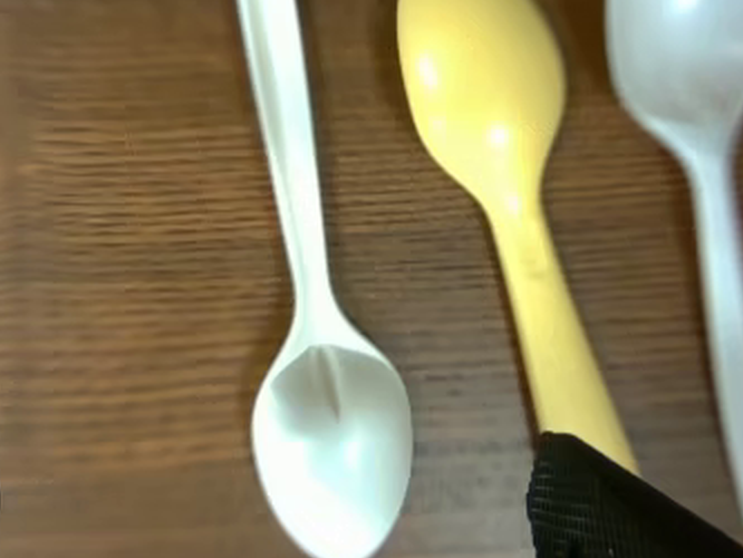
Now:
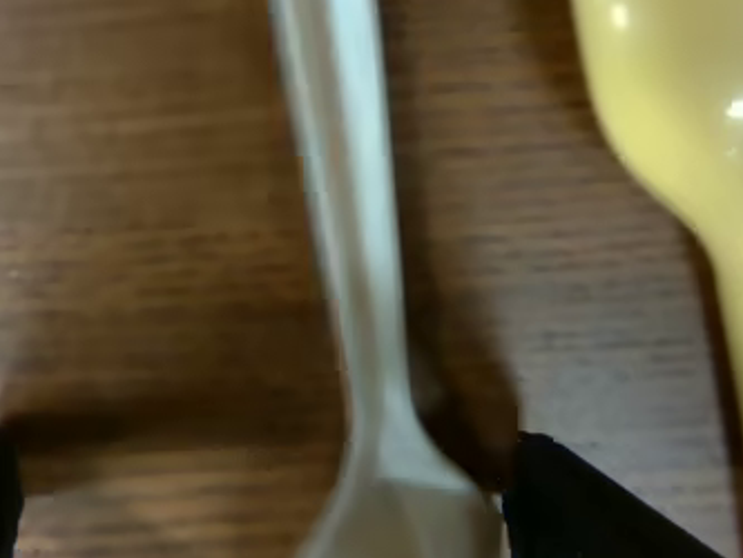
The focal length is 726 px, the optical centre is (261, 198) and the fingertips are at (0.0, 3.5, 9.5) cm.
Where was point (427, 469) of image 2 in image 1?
[338, 336]
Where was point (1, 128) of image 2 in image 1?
[93, 133]
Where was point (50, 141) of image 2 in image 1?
[120, 141]
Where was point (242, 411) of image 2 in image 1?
[226, 307]
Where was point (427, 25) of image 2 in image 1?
[332, 84]
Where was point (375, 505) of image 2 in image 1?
[308, 357]
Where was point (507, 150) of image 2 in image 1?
[376, 152]
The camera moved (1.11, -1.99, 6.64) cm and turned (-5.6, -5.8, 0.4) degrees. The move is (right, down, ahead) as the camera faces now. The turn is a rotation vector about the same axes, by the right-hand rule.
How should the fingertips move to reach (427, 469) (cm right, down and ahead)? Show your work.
Match in image 1: (338, 336)
Lens distortion: small
With the camera's turn undone = (338, 336) rotated by (5.6, 5.8, -0.4) degrees = (413, 264)
Shift in y = 264 - 469 = -205 px
Pixels from centre = 264 - 198 = 66 px
Depth = (focal length * move down - pixels from centre * move ahead) / shift = (726 * (-1.99) - 66 * 6.64) / (-205) = (-1444.74 - 438.24) / (-205) = -1882.98 / (-205) = 9.2 cm
Right of the camera = (x - centre x) * depth / focal length = (427 - 261) * 9.2 / 726 = 2.1 cm
Down from the camera = (y - centre y) * depth / focal length = (469 - 198) * 9.2 / 726 = 3.4 cm
Offset = (right, down, depth) - fingertips = (2.1, 3.4, 9.2) - (0.0, 3.5, 9.5) = (2.1, -0.1, -0.3) cm
Would the fingertips close on that exact spot? maybe
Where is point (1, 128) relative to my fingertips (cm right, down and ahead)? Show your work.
Match in image 1: (93, 133)
Lens distortion: small
With the camera's turn undone = (93, 133) rotated by (5.6, 5.8, -0.4) degrees = (167, 63)
Shift in x = 167 - 1 = 166 px
Pixels from centre = 167 - 261 = -94 px
Depth = (focal length * move right - pixels from centre * move ahead) / shift = (726 * 1.11 - (-94) * 6.64) / 166 = (805.86 - (-624.16)) / 166 = 1430.02 / 166 = 8.6 cm
Right of the camera = (x - centre x) * depth / focal length = (1 - 261) * 8.6 / 726 = -3.1 cm
Down from the camera = (y - centre y) * depth / focal length = (128 - 198) * 8.6 / 726 = -0.8 cm
Offset = (right, down, depth) - fingertips = (-3.1, -0.8, 8.6) - (0.0, 3.5, 9.5) = (-3.1, -4.3, -0.9) cm
Would the fingertips close on that exact spot? no
